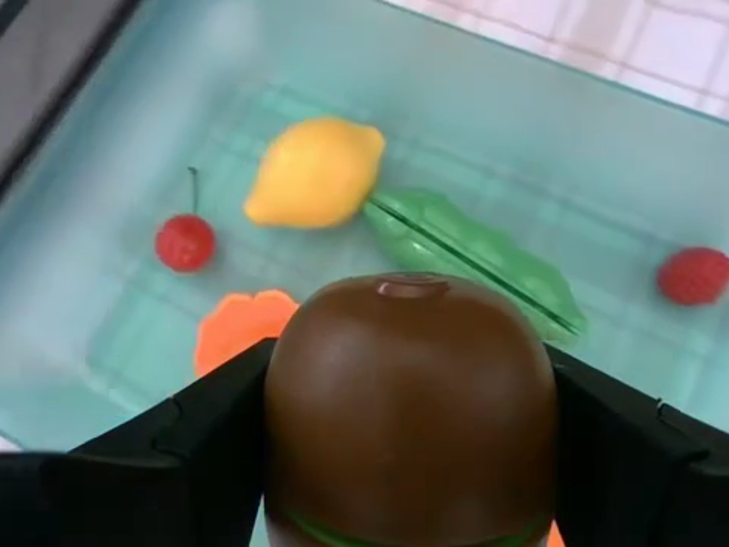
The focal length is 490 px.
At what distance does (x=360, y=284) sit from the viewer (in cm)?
8.4

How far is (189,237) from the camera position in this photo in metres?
0.207

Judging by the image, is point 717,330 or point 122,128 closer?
point 717,330

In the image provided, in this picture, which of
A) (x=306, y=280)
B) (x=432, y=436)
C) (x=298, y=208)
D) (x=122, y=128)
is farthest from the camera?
(x=122, y=128)

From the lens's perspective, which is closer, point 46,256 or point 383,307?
point 383,307

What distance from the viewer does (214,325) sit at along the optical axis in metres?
0.187

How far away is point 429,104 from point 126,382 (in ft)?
0.613

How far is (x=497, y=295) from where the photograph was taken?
8.4cm

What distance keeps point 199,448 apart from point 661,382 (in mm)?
192

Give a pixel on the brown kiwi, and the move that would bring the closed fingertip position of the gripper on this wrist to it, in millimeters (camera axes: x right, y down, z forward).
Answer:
[409, 403], offset (-2, -2, -41)

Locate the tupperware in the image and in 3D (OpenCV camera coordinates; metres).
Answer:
[47,328], at (-0.144, 0.025, 0.220)

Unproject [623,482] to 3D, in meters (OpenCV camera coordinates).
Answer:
(0.037, 0.030, 0.069)

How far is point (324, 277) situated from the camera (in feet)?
0.708

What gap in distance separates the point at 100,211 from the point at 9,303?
6.0cm

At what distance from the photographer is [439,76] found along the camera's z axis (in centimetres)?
23.9

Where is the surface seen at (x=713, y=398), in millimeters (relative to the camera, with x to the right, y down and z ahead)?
(135, 49, 191)

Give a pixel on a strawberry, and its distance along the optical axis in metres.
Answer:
(694, 274), 0.186 metres

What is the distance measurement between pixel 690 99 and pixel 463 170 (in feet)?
0.355

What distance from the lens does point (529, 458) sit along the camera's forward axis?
0.072m

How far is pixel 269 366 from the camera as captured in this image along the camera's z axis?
8.3 centimetres
